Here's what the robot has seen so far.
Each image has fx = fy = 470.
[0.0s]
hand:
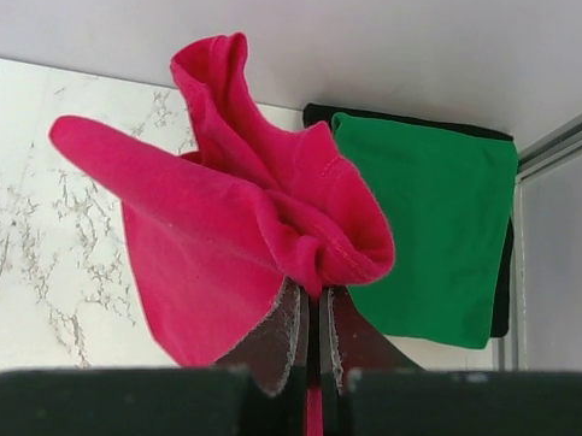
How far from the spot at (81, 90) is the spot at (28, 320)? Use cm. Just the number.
24.4
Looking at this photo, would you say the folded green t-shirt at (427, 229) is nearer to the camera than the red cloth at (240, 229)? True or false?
false
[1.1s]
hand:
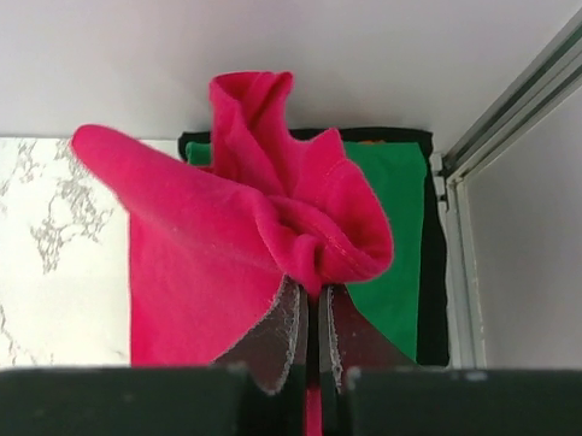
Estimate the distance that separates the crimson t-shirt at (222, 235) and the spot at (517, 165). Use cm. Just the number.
36.2
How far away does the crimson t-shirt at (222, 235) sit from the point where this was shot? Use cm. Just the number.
16.3
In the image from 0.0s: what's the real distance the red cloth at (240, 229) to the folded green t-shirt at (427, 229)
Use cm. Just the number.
33.3
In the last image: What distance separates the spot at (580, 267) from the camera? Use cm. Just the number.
34.6
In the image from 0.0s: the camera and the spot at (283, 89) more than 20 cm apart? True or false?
true
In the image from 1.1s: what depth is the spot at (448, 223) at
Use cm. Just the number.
52.5
